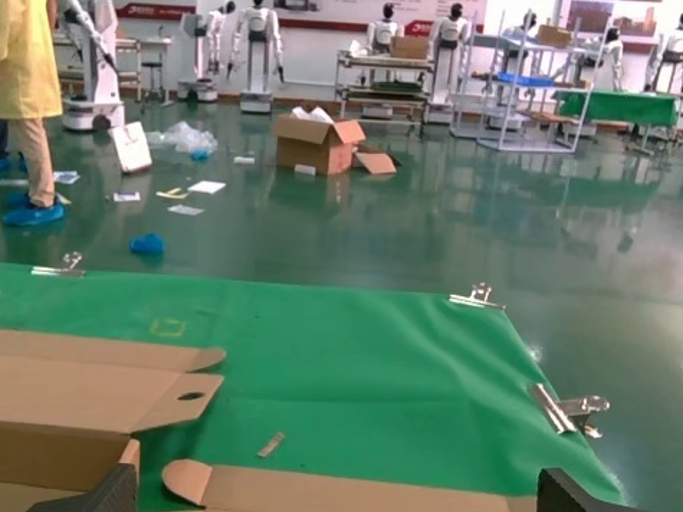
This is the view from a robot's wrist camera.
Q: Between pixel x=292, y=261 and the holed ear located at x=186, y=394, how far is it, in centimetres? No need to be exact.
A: 216
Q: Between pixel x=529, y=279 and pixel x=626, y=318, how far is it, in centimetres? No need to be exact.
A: 44
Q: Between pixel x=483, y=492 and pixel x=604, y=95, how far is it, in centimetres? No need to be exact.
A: 552
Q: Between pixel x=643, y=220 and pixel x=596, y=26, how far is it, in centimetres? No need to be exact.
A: 287
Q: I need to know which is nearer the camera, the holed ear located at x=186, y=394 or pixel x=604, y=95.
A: holed ear located at x=186, y=394
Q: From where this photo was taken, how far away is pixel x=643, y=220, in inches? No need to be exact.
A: 150
